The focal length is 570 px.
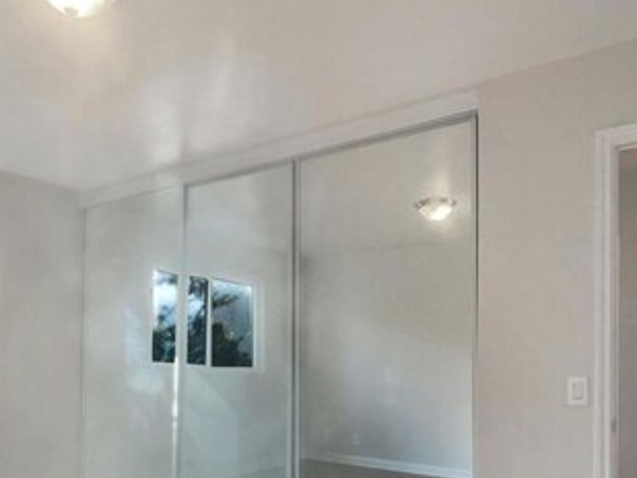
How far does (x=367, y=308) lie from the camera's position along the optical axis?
348 cm

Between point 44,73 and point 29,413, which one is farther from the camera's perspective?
point 29,413

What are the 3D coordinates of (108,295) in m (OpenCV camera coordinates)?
(-1.69, 0.48, 4.62)

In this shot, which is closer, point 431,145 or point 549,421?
point 549,421

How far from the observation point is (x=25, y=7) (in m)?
2.34

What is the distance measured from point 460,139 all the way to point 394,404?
158 cm

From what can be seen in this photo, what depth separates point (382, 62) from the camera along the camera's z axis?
107 inches

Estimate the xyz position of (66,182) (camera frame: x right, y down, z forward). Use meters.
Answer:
(-1.98, -0.42, 4.64)

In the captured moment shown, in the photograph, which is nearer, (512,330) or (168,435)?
(512,330)

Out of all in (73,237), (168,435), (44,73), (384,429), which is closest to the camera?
(44,73)

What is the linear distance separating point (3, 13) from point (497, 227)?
7.46 feet

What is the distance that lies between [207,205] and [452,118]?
188cm

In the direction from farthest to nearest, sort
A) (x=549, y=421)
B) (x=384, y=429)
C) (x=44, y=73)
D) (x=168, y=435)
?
(x=168, y=435) > (x=384, y=429) > (x=44, y=73) > (x=549, y=421)

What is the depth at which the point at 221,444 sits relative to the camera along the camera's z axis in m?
3.82

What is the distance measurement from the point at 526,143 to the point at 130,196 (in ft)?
10.1

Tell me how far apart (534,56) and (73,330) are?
3919mm

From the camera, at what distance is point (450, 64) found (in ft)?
8.92

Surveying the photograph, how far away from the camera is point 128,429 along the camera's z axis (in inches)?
170

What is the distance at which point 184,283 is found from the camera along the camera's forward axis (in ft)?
13.6

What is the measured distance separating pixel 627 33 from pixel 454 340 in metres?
1.61

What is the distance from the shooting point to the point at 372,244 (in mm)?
3485

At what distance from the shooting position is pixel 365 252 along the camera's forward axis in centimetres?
350

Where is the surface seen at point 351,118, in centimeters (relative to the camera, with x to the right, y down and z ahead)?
(19, -67, 335)
